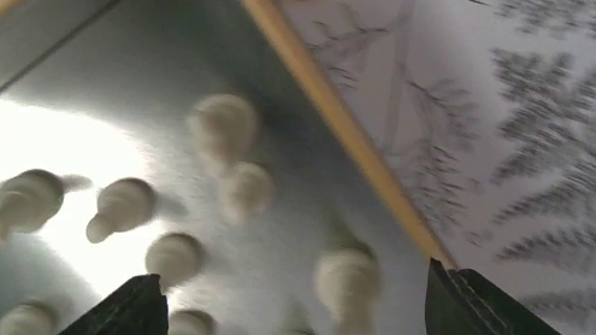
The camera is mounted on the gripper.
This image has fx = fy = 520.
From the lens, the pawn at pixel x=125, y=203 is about 6.0 inches away.
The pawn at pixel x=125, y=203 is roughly 0.6 inches across.
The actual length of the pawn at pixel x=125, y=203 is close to 0.8 inches.
